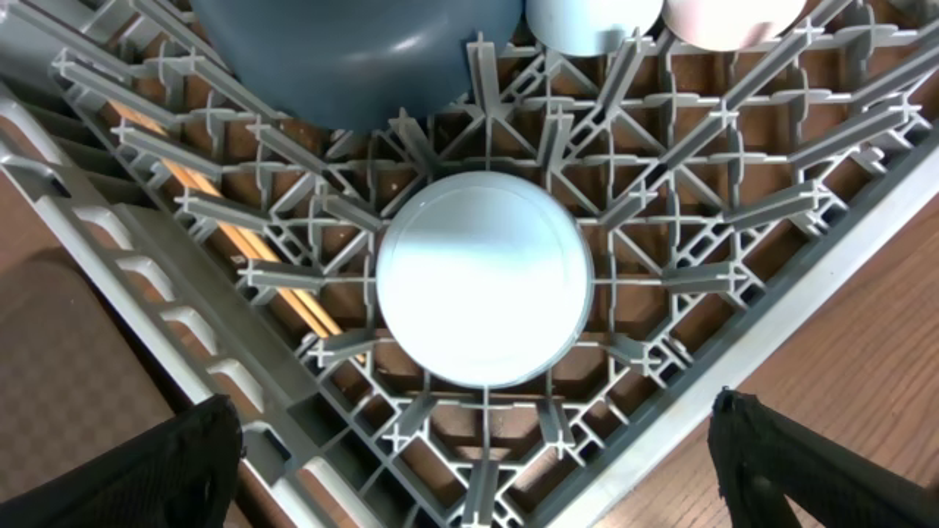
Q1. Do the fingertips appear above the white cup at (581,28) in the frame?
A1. No.

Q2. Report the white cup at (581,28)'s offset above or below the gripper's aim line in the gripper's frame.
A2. Shift 7.9 centimeters up.

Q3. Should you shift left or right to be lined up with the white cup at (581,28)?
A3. Should be right.

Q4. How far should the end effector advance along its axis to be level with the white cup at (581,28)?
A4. Around 20.5 centimeters forward.

